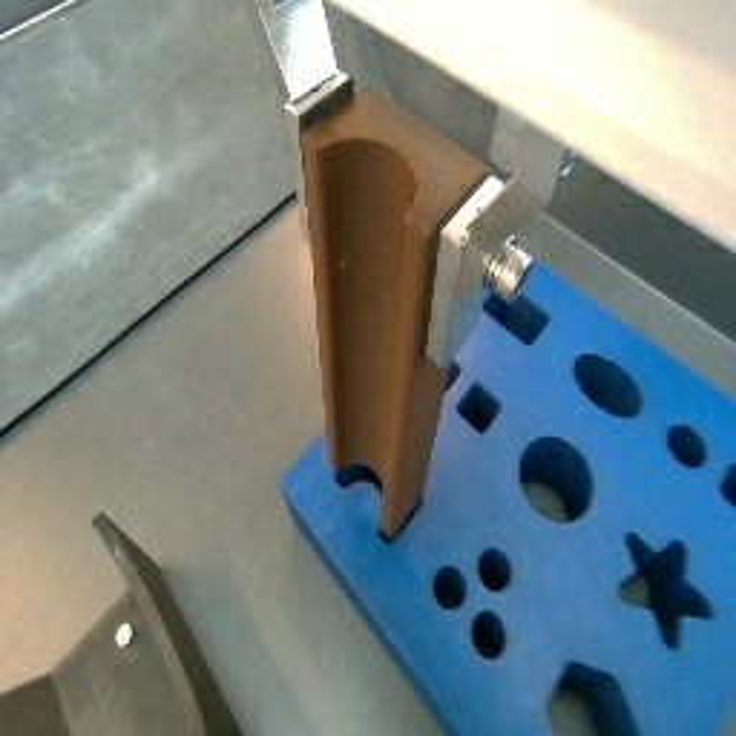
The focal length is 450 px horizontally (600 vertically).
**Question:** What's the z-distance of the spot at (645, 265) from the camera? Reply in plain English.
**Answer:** The distance between the lens and the spot at (645, 265) is 38.1 cm.

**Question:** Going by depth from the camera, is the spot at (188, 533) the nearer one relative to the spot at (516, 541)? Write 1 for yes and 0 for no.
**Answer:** 0

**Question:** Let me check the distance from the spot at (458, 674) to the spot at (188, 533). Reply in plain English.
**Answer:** distance from the spot at (458, 674) to the spot at (188, 533) is roughly 19.8 cm

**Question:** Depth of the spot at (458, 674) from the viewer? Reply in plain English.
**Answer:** From the lens, the spot at (458, 674) is about 22.1 cm away.

